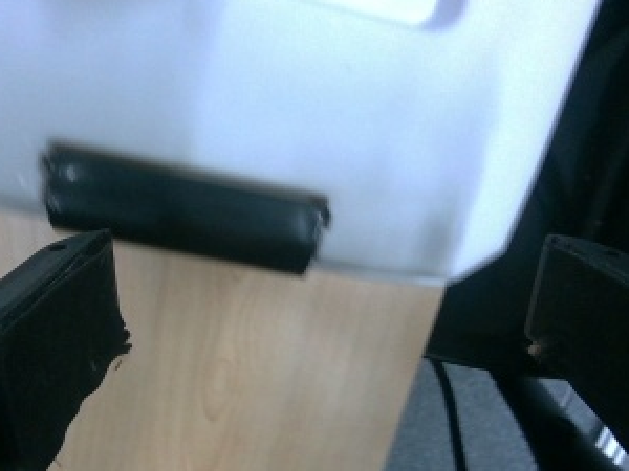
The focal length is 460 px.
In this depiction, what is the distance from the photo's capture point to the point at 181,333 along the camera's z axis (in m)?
0.274

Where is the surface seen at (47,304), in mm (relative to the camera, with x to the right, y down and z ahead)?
(-41, 11, 67)

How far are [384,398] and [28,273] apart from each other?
0.894 ft

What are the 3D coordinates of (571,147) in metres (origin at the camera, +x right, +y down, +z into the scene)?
(0.170, -0.059, 0.315)

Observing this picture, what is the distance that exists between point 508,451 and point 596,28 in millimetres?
1034

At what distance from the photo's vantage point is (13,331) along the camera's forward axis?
0.060 m

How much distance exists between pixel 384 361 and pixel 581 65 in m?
0.230

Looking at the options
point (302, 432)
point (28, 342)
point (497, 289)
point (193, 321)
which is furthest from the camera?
point (497, 289)

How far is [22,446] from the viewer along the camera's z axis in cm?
6.1

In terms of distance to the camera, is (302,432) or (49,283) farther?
(302,432)

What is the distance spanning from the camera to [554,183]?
0.327 m

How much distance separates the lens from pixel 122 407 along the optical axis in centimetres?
28.2

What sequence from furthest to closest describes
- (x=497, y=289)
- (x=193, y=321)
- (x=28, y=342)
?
(x=497, y=289)
(x=193, y=321)
(x=28, y=342)

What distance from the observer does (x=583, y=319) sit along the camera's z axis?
0.086 metres

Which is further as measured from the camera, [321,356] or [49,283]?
[321,356]

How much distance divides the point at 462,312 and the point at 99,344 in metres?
0.343

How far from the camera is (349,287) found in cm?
28.2

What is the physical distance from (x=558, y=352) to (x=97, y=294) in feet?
0.295

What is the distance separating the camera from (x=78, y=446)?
0.284 m

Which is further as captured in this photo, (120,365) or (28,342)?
(120,365)

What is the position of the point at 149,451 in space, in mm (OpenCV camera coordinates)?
(-109, 143, 293)

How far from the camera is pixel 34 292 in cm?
6.6

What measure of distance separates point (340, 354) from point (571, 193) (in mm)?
193
